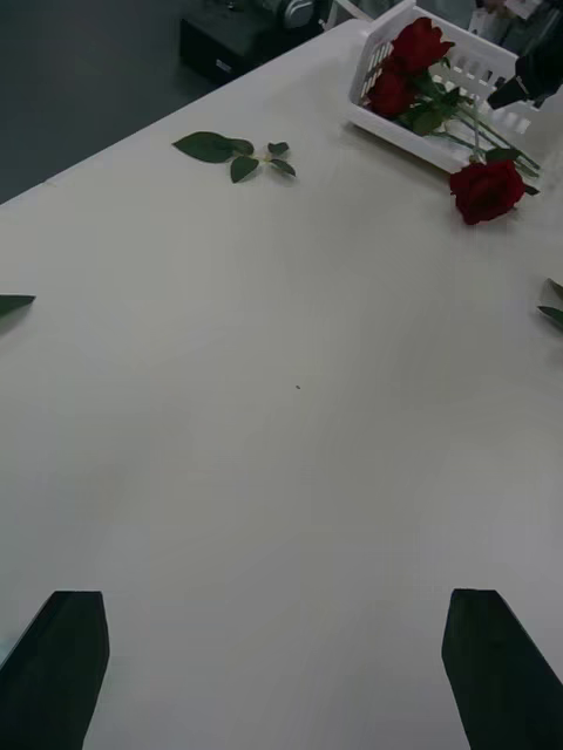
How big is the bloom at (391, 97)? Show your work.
True span ≈ 6.4 cm
Edge pixels: (377, 78), (402, 112)
Span in pixels = √((402 − 377)² + (112 − 78)²) = 42 px
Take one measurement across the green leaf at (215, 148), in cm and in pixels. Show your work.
True span ≈ 6.8 cm
Edge pixels: (183, 138), (233, 155)
Span in pixels = √((233 − 183)² + (155 − 138)²) = 53 px
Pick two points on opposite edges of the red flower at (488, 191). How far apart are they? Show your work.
True span ≈ 7.5 cm
Edge pixels: (476, 164), (499, 214)
Span in pixels = √((499 − 476)² + (214 − 164)²) = 55 px
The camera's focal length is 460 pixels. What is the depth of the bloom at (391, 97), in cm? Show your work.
Distance from the camera = focal length × true span / span in pixels = 460 × 6.4 / 42 = 70.1 cm
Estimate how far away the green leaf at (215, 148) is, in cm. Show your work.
Distance from the camera = focal length × true span / span in pixels = 460 × 6.8 / 53 = 59.0 cm
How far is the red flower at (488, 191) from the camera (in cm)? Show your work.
Distance from the camera = focal length × true span / span in pixels = 460 × 7.5 / 55 = 62.7 cm
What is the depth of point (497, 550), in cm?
38.6
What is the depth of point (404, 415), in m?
0.440
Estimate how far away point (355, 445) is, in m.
0.409
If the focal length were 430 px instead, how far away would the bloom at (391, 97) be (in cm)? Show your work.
Distance from the camera = focal length × true span / span in pixels = 430 × 6.4 / 42 = 65.5 cm
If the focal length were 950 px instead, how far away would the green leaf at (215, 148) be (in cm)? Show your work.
Distance from the camera = focal length × true span / span in pixels = 950 × 6.8 / 53 = 121.9 cm
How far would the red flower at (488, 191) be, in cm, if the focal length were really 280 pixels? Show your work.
Distance from the camera = focal length × true span / span in pixels = 280 × 7.5 / 55 = 38.2 cm
